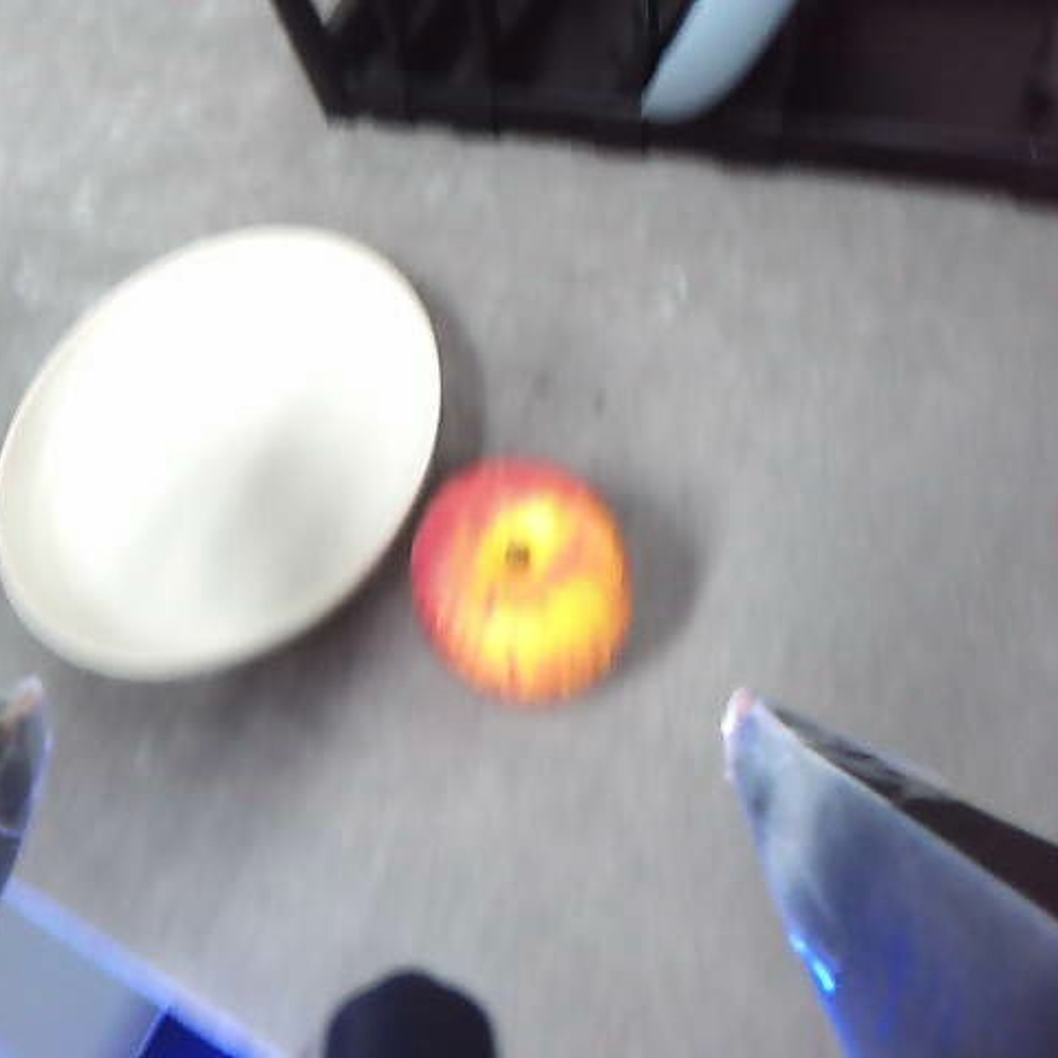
Would making a life-size cutout of the apple as large as the plate at column 217, row 450 really is require scaling it down? Answer: No
A card covers exactly one half of the image, left or right. Which half must it be if the plate at column 217, row 450 is hidden? Answer: Left
If a slot were just wide enough for the plate at column 217, row 450 to pass through, could the apple pass through it too? Answer: Yes
